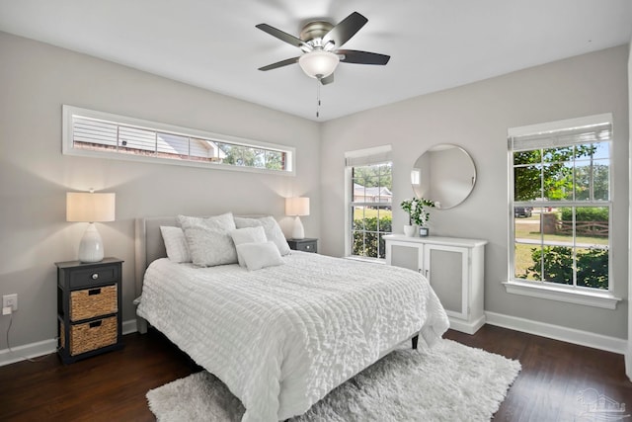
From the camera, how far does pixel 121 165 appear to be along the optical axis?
323cm

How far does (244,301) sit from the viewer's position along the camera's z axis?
196 cm

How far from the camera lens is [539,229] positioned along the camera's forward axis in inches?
131

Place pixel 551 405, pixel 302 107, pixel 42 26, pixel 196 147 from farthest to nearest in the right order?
pixel 302 107 > pixel 196 147 > pixel 42 26 > pixel 551 405

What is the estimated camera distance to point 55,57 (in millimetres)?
2854

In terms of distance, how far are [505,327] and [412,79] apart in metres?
2.89

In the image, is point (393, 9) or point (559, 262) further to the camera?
point (559, 262)

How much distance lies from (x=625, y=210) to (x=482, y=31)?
2.01 meters

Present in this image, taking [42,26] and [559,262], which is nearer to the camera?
[42,26]

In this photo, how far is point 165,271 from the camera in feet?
9.31

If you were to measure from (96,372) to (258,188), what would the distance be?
2671 millimetres

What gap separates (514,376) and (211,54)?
12.2ft

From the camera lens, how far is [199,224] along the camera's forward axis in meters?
3.23

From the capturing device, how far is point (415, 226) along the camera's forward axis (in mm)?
3959

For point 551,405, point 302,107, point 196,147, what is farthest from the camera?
point 302,107

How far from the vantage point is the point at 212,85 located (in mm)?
3744

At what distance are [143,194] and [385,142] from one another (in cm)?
314

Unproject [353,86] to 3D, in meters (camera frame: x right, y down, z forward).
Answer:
(0.44, -1.48, 3.77)

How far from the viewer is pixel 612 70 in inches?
112

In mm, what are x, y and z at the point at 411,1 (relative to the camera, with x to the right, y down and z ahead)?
(665, -1461, 2215)

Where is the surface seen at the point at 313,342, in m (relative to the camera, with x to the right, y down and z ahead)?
(-0.01, 0.71, 1.72)

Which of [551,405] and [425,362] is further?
[425,362]

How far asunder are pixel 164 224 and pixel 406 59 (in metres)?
2.99
